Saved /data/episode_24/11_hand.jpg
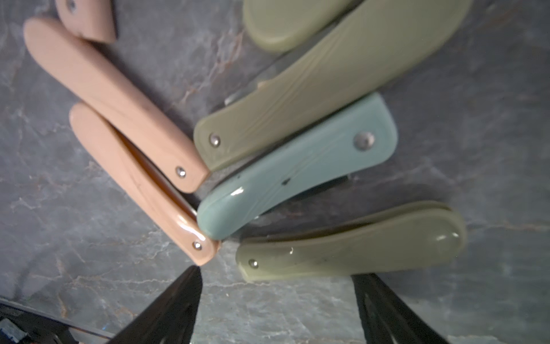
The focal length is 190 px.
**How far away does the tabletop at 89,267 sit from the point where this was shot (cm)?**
Roughly 16.1 centimetres

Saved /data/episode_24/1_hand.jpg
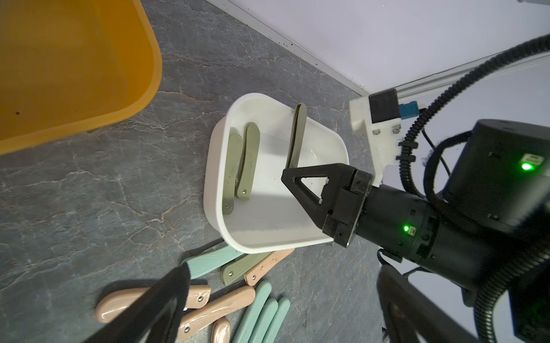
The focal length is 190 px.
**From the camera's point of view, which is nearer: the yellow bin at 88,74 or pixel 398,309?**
Pixel 398,309

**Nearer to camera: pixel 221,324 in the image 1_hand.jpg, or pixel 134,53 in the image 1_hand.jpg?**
Pixel 134,53 in the image 1_hand.jpg

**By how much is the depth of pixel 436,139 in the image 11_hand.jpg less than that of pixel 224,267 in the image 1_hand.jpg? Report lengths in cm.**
17.2 centimetres

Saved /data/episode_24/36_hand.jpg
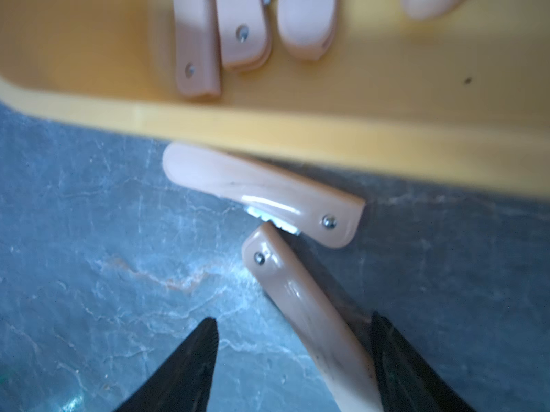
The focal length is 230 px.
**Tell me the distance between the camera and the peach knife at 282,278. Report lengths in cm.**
Roughly 10.4 centimetres

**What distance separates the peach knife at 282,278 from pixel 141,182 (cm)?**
Roughly 9.8 centimetres

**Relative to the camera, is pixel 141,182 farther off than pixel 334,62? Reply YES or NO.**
YES

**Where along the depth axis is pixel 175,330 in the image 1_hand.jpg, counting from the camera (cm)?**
Roughly 8.5 centimetres

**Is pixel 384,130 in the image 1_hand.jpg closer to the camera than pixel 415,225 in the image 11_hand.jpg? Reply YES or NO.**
NO

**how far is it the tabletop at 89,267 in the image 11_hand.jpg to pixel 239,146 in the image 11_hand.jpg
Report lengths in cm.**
Roughly 18.4 centimetres

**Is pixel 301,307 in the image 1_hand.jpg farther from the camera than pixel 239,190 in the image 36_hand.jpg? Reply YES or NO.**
YES

